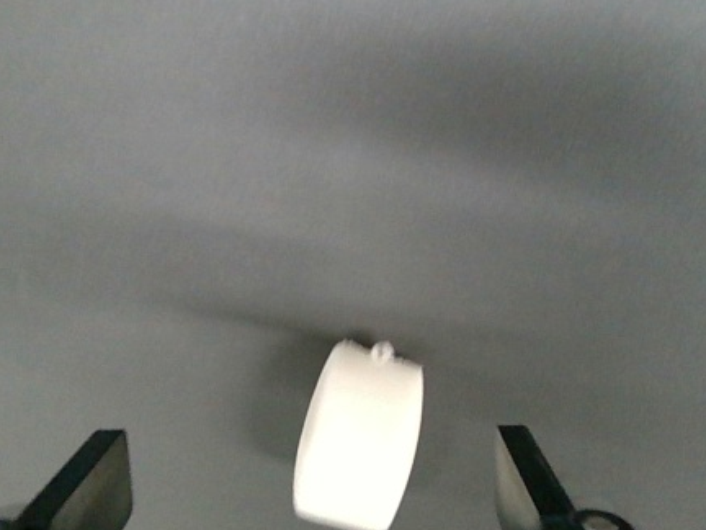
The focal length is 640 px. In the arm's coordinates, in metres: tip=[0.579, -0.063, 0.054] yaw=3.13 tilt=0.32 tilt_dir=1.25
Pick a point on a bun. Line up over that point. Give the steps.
Bun: at (360, 439)
Spot straight below the gripper: (337, 365)
Offset right in the image ≈ 0.009 m
Offset up in the image ≈ -0.018 m
Image right, in the arm's axes = (cos(yaw), sin(yaw)) = (cos(3.13), sin(3.13)) = (-1.000, 0.012)
Image up, in the arm's axes = (-sin(yaw), cos(yaw)) = (-0.012, -1.000)
Move = offset right · image right + offset up · image up = 0.009 · (-1.000, 0.012) + (-0.018) · (-0.012, -1.000) = (-0.009, 0.018) m
Goal = tip + move = (0.579, -0.063) + (-0.009, 0.018) = (0.570, -0.045) m
Length of the move = √((-0.009)² + 0.018²) = 0.02012 m
Lined up to begin with (within 0.02 m)? 0.02012 ≥ 0.02, so no
